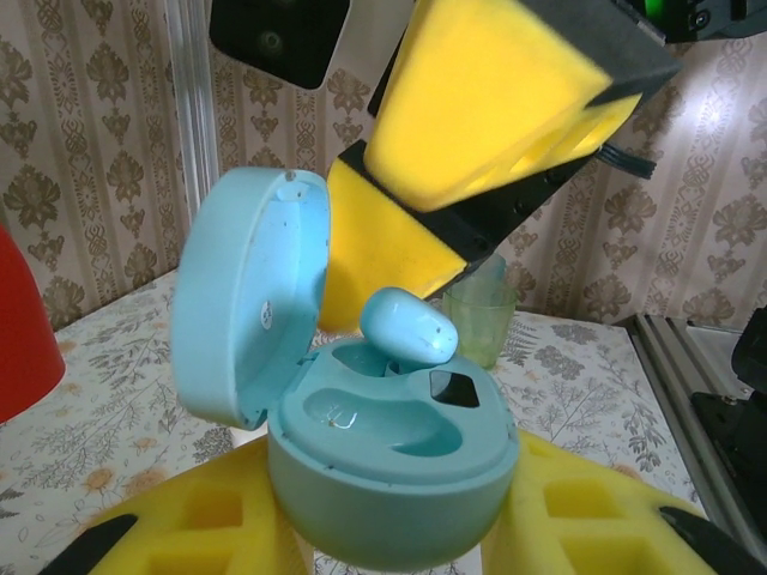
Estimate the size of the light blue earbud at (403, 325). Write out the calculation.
Physical span ≈ 1.9 cm
Opposite edges: (372, 295), (442, 362)
Span in the image = √((442 - 372)² + (362 - 295)²) = 97 px
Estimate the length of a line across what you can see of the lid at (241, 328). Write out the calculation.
Physical span ≈ 3.6 cm
Opposite edges: (225, 424), (270, 169)
Span in the image = √((270 - 225)² + (424 - 169)²) = 259 px
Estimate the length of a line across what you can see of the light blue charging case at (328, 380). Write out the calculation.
Physical span ≈ 5.6 cm
Opposite edges: (194, 223), (470, 547)
Span in the image = √((470 - 194)² + (547 - 223)²) = 426 px
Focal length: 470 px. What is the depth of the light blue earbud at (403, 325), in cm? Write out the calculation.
Depth = focal length · physical span / span in the image = 470 · 1.9 / 97 = 9.2 cm
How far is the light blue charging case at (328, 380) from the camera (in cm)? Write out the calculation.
Depth = focal length · physical span / span in the image = 470 · 5.6 / 426 = 6.2 cm
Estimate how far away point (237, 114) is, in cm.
75.2
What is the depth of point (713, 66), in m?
0.57
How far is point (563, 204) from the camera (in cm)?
67.4
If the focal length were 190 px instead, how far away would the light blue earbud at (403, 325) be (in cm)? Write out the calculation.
Depth = focal length · physical span / span in the image = 190 · 1.9 / 97 = 3.7 cm
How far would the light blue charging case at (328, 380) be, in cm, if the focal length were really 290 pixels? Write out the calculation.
Depth = focal length · physical span / span in the image = 290 · 5.6 / 426 = 3.8 cm
